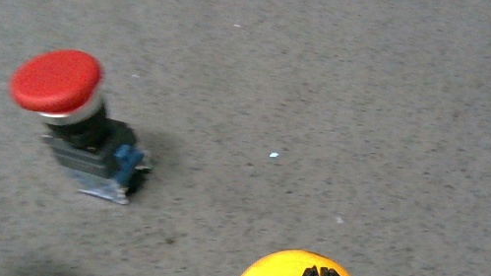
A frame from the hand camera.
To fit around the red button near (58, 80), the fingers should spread 3.8 centimeters.
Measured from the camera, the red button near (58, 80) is 16.9 centimeters away.
